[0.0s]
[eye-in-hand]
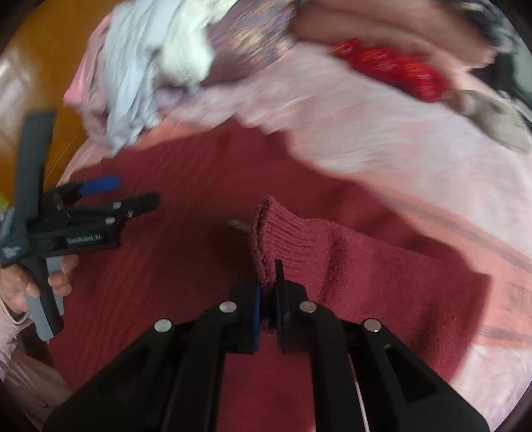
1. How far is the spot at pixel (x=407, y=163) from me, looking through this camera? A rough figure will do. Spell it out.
Twenty-three centimetres.
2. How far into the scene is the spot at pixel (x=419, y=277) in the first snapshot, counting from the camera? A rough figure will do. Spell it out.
Thirteen centimetres.
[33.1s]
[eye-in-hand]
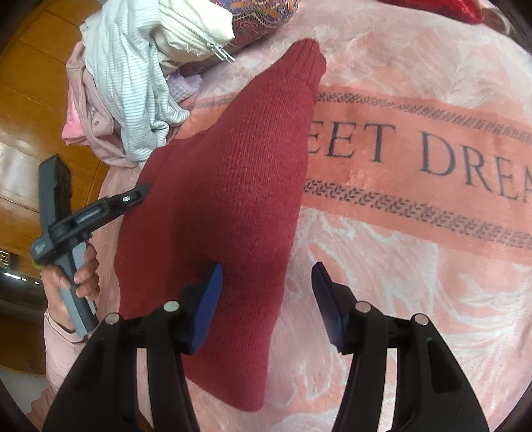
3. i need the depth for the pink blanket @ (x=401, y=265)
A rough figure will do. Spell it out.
Thirteen centimetres.
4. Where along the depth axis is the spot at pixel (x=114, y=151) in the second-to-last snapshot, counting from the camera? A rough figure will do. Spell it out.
Thirty-nine centimetres.
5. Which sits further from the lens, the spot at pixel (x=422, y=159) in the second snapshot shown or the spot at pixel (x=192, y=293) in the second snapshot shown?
The spot at pixel (x=422, y=159) in the second snapshot shown.
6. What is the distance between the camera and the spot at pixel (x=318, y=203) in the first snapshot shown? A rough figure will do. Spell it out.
Twenty-two centimetres.
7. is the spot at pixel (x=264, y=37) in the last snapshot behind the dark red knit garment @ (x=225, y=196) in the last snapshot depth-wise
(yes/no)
Yes.
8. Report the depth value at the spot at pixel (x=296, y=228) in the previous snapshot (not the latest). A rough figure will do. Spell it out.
Sixteen centimetres.
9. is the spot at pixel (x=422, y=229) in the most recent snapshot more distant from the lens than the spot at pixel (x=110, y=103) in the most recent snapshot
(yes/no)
No.
